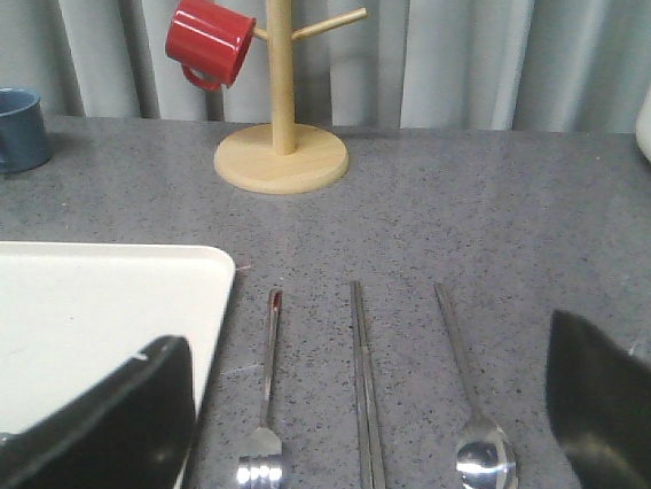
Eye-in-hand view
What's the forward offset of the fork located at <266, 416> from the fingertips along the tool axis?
Looks like 7.7 inches.
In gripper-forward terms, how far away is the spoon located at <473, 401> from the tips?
Around 8.3 inches forward.
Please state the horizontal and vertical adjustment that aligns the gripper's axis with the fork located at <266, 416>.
To line the gripper up with the fork located at <266, 416> in its own frame, it should move 2.6 inches to the left and 6.8 inches down.
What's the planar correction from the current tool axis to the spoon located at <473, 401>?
Go 2.7 inches to the right and 6.9 inches down.
